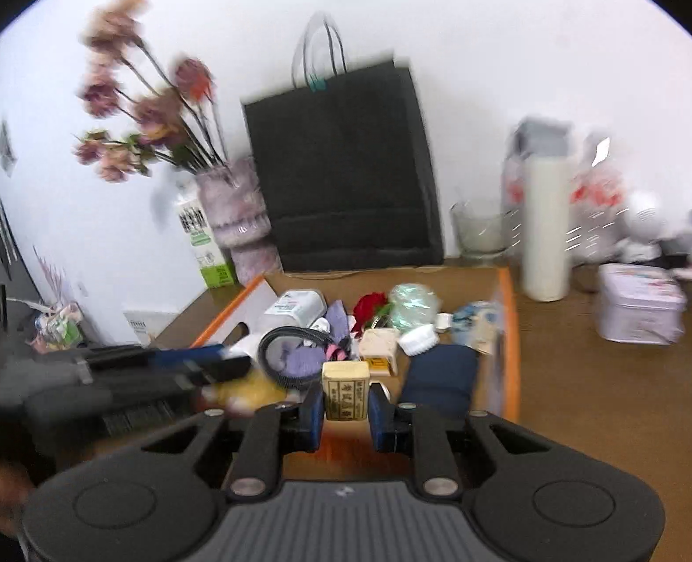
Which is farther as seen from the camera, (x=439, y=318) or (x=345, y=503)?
(x=439, y=318)

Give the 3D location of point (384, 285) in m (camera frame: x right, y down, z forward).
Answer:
(0.047, 0.006, 0.408)

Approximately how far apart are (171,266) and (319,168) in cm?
64.2

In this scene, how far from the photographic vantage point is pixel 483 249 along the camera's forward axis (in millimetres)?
422

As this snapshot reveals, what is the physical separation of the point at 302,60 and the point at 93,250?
111.2 cm

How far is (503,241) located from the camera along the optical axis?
412 mm

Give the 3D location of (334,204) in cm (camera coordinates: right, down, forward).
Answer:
(-1.7, -11.0, 46.4)

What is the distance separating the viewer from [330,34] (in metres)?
0.414

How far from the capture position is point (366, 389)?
12.1cm

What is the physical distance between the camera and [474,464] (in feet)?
0.230

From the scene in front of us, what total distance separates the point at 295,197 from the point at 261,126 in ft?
0.405

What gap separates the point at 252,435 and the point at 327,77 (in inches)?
17.15

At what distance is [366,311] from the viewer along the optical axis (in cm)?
37.2

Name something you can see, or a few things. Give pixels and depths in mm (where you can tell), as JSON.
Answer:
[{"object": "brown wooden desk", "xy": [609, 392], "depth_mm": 222}, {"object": "coiled black cable", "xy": [292, 348]}, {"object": "black paper bag", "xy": [340, 181], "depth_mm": 442}, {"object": "dark blue pouch", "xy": [441, 378], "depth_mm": 264}]

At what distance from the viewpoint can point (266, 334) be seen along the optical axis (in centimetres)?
34.3

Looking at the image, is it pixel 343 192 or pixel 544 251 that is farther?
pixel 343 192

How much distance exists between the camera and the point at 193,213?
0.581 metres

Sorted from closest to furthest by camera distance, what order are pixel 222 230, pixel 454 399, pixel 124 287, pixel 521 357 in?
1. pixel 454 399
2. pixel 521 357
3. pixel 222 230
4. pixel 124 287
